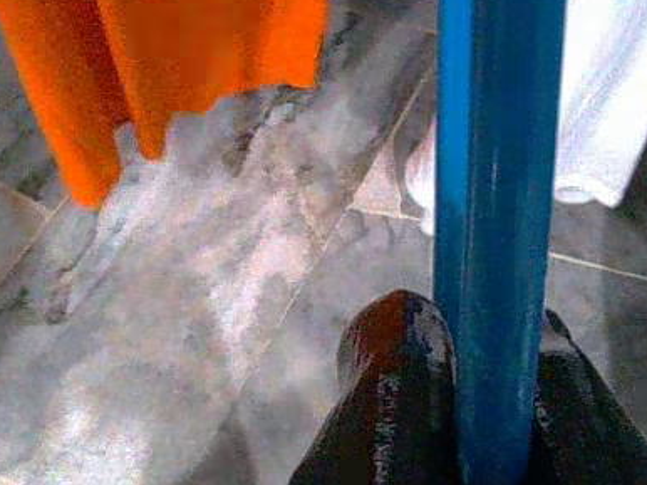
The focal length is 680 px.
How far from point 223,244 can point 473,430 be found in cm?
76.4

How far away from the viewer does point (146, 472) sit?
27.85 inches

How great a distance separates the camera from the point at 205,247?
2.671 feet

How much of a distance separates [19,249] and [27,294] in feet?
0.188

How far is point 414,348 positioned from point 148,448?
702 millimetres

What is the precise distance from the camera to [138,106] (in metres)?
0.665

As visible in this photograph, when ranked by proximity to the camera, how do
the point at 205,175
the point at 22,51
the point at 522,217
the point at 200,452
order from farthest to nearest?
the point at 205,175
the point at 200,452
the point at 22,51
the point at 522,217

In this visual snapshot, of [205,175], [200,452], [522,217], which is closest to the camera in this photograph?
[522,217]

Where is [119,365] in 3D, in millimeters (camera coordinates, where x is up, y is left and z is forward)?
(-134, 218, 755)

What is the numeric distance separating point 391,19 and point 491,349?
959 mm

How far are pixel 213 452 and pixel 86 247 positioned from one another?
0.280m

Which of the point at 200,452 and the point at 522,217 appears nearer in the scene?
the point at 522,217

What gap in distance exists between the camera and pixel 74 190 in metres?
0.686

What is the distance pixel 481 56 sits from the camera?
0.061m

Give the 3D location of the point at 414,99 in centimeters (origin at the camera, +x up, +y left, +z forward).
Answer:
(18.7, -12.3, 91.0)

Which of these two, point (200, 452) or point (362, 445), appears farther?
point (200, 452)

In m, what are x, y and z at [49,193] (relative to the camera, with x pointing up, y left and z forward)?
(0.055, 0.318, 0.840)

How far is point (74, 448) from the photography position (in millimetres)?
717

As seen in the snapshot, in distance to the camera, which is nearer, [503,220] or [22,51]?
[503,220]

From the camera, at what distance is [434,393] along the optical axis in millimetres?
68

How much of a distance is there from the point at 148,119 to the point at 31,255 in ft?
0.767

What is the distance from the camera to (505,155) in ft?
0.196

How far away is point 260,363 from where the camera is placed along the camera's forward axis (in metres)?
0.757
